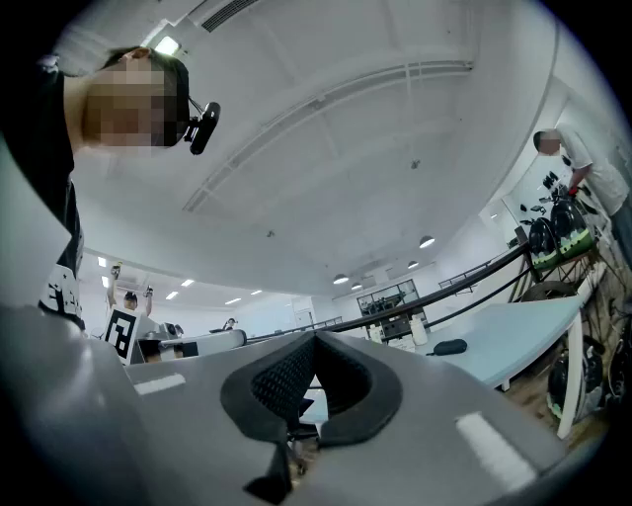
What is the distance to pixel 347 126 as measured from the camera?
6.544 feet

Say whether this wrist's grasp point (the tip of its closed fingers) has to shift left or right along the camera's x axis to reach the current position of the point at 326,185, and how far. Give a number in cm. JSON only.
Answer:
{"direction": "right", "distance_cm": 24.4}

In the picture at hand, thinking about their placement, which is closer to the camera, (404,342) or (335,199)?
(404,342)

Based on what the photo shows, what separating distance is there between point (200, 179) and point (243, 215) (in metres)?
1.30

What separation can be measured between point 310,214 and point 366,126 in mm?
2304

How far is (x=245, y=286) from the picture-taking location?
3.60 meters

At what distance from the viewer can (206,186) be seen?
2099 millimetres

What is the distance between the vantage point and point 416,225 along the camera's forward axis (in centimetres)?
465.9

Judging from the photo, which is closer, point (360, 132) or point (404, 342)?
point (404, 342)

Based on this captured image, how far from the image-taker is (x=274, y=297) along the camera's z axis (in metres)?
6.43

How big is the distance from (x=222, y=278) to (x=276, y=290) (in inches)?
66.36

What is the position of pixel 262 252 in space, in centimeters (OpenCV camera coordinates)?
(-144.2, -12.8, 392.6)

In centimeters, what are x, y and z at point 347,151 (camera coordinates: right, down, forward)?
(59.1, -196.5, 241.5)

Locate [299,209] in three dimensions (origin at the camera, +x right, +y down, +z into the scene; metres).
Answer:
(-0.374, -1.153, 3.467)

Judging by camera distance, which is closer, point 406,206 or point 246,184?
point 246,184

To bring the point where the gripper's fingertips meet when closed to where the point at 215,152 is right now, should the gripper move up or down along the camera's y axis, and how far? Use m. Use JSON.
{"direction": "up", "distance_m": 1.592}

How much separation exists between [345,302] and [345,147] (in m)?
6.39

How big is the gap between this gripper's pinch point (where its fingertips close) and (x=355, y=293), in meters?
7.50

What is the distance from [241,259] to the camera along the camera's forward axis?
3.47 meters

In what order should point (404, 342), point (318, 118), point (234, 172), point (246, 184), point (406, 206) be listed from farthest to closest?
point (406, 206), point (246, 184), point (234, 172), point (318, 118), point (404, 342)

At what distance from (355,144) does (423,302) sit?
274.4 centimetres

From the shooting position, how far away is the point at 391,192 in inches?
134.53

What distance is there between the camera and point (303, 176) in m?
2.71

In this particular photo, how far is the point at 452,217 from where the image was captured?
4.06 meters

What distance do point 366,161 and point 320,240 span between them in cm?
264.2

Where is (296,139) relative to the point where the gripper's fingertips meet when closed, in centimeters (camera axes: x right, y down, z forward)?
(-29.1, -193.8, 192.4)

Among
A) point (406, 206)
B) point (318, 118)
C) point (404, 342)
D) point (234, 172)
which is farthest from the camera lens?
point (406, 206)
